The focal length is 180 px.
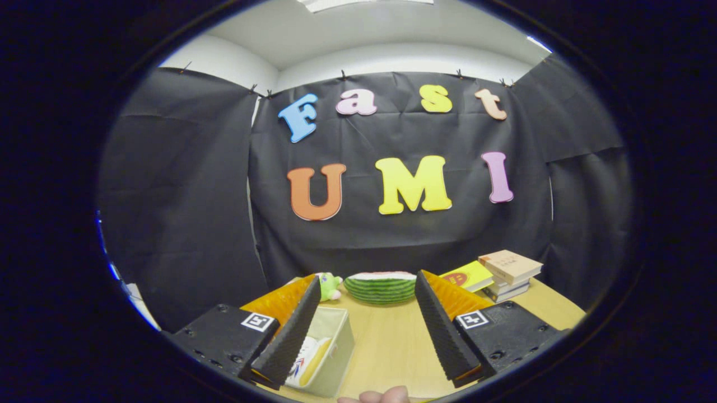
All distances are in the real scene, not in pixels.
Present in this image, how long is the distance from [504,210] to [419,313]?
2.323 feet

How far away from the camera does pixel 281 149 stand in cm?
90.4

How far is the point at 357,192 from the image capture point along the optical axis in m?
0.843

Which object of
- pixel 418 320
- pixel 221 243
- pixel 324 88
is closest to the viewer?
pixel 418 320

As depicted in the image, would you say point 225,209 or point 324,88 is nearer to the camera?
point 225,209

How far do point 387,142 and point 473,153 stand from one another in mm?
446

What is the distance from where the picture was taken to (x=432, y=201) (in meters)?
0.790

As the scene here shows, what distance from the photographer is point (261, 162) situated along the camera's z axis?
867 mm

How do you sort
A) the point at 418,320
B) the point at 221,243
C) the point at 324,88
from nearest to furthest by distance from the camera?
the point at 418,320 → the point at 221,243 → the point at 324,88

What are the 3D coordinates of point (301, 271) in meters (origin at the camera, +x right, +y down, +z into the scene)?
(-0.344, 0.427, 0.886)

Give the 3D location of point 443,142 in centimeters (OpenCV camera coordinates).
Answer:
(39.7, -34.7, 78.3)

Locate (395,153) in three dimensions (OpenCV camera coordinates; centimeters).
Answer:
(15.3, -27.3, 82.3)

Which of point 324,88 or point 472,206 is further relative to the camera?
point 324,88

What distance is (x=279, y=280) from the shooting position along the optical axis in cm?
87.7

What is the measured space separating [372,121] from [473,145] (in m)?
0.538

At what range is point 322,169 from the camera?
0.869 metres

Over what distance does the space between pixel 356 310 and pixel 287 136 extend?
3.442 feet

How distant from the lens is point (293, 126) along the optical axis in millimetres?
881

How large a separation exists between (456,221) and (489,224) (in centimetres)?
20.2

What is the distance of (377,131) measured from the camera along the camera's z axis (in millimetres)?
832

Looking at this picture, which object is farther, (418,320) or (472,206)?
(472,206)

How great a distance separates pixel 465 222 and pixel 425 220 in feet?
0.656

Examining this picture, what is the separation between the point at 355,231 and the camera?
84.0 centimetres
